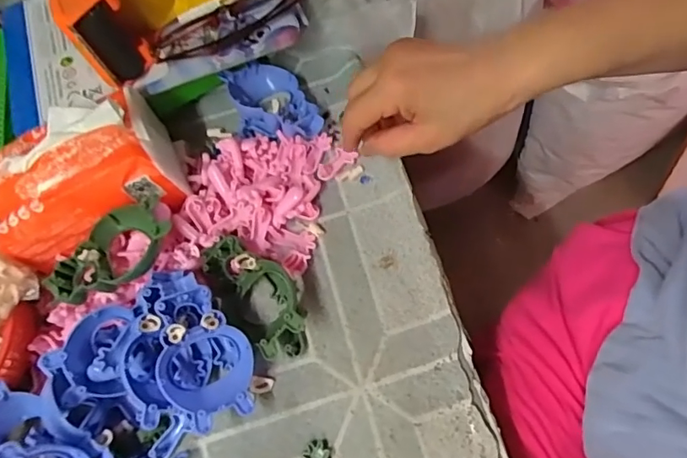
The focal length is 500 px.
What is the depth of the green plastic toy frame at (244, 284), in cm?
37.4
